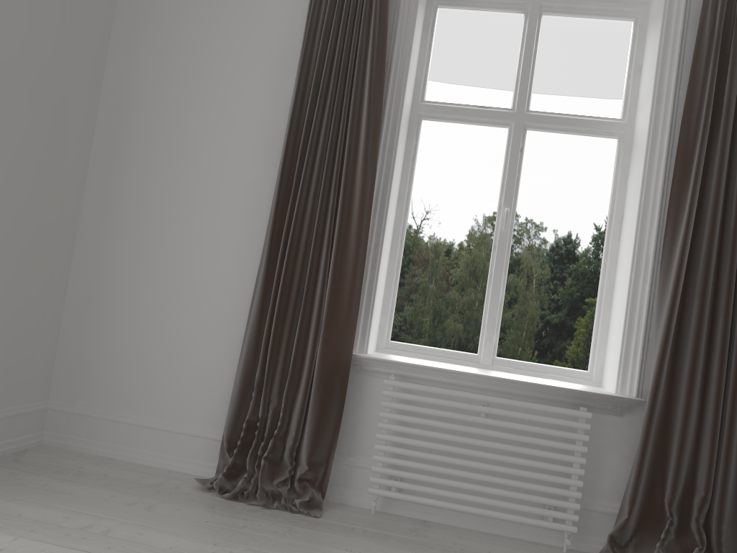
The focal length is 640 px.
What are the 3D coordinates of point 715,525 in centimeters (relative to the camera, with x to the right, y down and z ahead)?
(135, 97, 249)

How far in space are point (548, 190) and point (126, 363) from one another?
7.42 ft

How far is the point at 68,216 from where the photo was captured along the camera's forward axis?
10.2 ft

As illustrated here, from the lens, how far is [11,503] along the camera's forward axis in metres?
2.32

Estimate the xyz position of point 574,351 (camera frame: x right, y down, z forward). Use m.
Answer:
(1.02, 0.37, 3.15)

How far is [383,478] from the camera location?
2793 mm

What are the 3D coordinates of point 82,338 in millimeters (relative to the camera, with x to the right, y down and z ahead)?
(-1415, 308, 3157)

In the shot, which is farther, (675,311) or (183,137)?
(183,137)

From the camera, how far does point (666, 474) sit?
261 cm

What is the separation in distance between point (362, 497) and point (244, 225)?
138cm

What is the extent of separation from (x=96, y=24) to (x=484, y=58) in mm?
1949

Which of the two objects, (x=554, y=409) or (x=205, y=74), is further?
(x=205, y=74)

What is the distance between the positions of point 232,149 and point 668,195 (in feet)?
6.64

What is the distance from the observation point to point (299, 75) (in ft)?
9.70

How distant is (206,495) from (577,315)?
193 centimetres

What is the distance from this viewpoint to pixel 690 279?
8.76ft

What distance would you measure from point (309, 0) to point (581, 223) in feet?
5.61

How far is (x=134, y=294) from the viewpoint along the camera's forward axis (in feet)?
10.3

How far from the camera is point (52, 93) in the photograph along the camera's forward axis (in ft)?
9.46

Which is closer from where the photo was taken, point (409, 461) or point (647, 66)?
point (409, 461)

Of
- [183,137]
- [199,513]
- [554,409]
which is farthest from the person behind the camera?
[183,137]

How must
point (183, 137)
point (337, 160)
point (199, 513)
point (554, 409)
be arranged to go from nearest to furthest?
point (199, 513)
point (554, 409)
point (337, 160)
point (183, 137)

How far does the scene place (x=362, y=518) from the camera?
273cm
